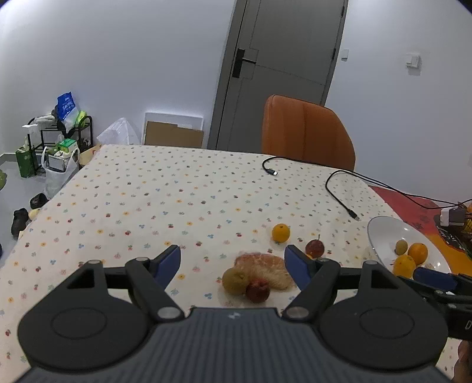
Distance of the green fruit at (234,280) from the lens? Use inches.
Roughly 7.9 in.
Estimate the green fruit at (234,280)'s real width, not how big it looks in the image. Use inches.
Close to 1.0 in.
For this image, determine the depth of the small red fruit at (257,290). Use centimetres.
Looks like 19.8 cm.
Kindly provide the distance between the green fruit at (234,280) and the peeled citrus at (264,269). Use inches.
Looks like 1.6 in.
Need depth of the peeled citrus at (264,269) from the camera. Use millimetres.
The depth is 223 mm.
